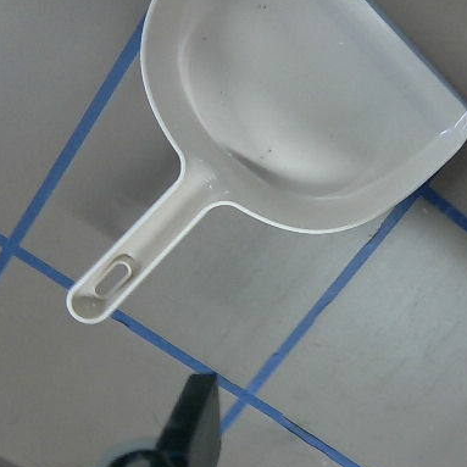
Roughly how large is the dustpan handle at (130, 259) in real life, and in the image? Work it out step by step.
True size ≈ 14.1 cm
Endpoints: (75, 318), (212, 175)
Size in pixels = √((212 − 75)² + (318 − 175)²) = 198 px
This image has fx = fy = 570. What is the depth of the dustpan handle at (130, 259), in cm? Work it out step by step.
Distance = focal length × true size / size in pixels = 570 × 14.1 / 198 = 40.6 cm
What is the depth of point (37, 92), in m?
0.425
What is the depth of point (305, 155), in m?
0.436
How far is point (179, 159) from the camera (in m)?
0.441
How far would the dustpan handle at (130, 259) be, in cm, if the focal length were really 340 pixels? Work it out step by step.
Distance = focal length × true size / size in pixels = 340 × 14.1 / 198 = 24.2 cm
